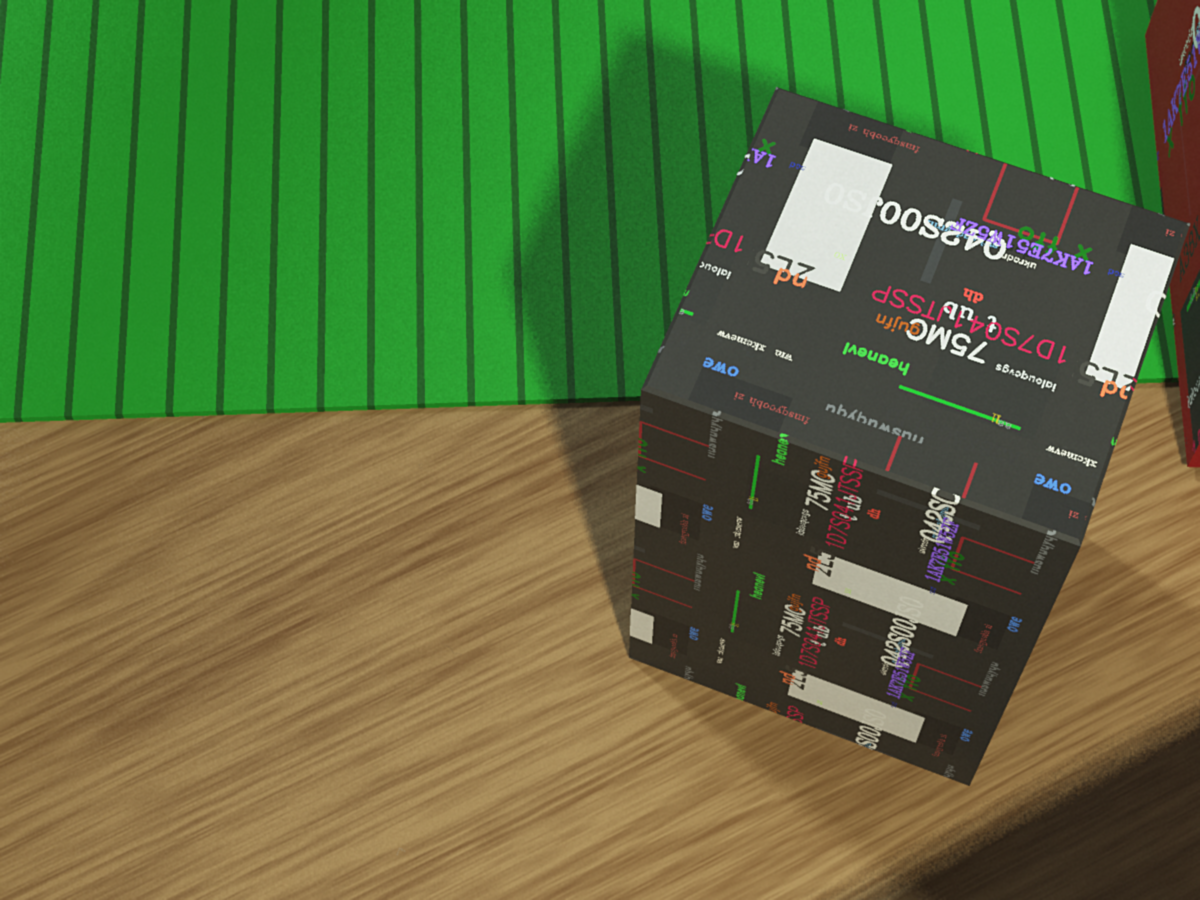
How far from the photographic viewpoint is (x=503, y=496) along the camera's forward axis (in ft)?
1.747

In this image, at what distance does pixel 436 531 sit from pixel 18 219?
13.2 centimetres

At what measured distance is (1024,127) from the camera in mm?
576

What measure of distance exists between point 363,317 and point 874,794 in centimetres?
16.4

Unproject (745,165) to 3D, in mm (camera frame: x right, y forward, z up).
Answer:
(26, 421, 52)

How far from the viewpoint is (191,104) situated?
1.896ft

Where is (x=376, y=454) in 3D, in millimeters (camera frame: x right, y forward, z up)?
(-52, 537, -1)

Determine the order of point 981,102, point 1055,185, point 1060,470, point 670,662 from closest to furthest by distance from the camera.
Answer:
1. point 1060,470
2. point 1055,185
3. point 670,662
4. point 981,102

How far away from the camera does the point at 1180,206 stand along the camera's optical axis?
546 millimetres

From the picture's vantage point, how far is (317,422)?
541 millimetres

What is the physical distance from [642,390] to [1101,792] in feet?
0.542

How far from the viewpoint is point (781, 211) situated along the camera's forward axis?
41.7cm

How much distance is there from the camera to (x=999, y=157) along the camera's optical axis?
0.572 meters

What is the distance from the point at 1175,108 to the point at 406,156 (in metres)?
0.186

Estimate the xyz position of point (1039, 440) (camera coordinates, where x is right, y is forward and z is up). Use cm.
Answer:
(7.5, 39.7, 0.2)

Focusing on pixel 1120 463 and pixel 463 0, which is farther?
pixel 463 0

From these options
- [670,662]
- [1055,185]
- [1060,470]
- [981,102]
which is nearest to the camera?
[1060,470]

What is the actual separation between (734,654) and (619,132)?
15.1cm

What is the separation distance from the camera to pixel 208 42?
1.923ft

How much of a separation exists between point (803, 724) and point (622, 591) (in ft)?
0.166

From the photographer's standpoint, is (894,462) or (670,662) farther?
(670,662)

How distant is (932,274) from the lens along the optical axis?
411 mm
